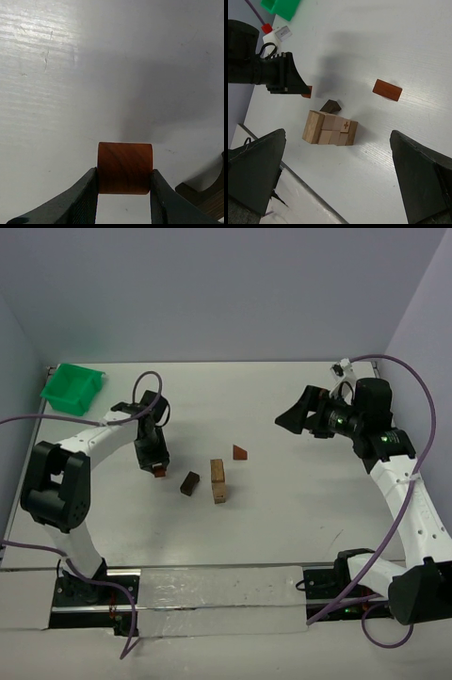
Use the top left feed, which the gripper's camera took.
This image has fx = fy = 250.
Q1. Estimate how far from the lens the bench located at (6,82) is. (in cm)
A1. 15.2cm, roughly.

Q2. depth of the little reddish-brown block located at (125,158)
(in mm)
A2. 139mm from the camera.

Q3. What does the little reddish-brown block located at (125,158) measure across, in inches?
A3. The little reddish-brown block located at (125,158): about 1.2in.

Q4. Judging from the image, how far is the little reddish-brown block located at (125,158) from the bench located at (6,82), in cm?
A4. Somewhere around 8.6cm.

